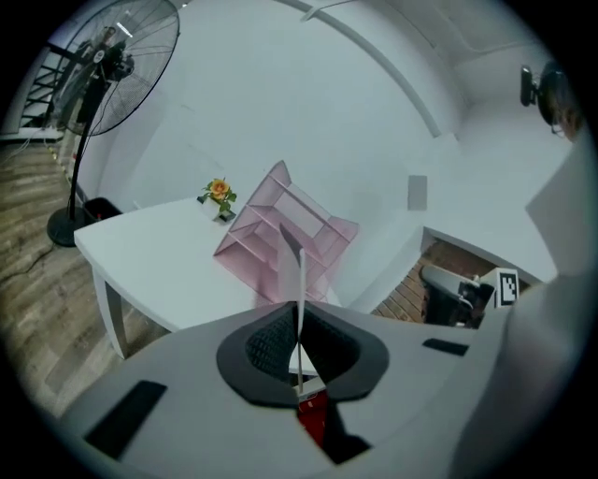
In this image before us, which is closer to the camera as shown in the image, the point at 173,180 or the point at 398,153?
the point at 173,180

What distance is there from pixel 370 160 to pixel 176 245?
2.979 feet

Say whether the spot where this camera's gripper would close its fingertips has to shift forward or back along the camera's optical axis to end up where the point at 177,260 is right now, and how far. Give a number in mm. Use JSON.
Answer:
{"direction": "forward", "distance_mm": 121}

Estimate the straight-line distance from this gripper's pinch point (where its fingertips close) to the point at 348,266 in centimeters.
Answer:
81.8

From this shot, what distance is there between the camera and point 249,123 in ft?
1.758

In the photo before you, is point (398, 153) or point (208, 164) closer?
point (208, 164)

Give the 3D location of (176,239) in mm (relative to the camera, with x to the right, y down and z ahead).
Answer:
(-282, 5, 267)

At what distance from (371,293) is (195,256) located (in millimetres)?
893

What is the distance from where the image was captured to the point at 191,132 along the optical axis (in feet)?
1.618

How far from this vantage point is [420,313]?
56.4cm

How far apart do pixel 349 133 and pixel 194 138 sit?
2.567 ft

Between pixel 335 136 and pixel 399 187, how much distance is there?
1.663ft

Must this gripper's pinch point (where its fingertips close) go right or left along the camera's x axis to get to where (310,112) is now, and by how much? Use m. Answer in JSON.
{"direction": "right", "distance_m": 0.054}

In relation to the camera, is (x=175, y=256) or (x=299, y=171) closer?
(x=175, y=256)

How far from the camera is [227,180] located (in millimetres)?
609

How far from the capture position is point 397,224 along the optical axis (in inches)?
31.97

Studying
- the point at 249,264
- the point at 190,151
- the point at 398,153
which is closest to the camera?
the point at 249,264

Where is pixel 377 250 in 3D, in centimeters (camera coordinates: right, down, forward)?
(51.1, 8.8, 84.0)

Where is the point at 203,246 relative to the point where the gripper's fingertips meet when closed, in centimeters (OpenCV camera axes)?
(-24.8, -2.9, 20.8)

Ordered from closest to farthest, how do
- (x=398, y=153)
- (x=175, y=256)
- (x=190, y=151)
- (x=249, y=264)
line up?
(x=175, y=256)
(x=249, y=264)
(x=190, y=151)
(x=398, y=153)

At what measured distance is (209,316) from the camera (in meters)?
0.198

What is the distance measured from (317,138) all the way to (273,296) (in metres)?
0.705

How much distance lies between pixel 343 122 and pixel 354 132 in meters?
0.081

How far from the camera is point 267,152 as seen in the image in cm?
59.9

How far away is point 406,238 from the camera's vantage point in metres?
0.713

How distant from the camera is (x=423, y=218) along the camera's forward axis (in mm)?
694

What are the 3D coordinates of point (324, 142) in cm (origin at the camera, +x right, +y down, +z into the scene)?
(13.3, -46.8, 61.9)
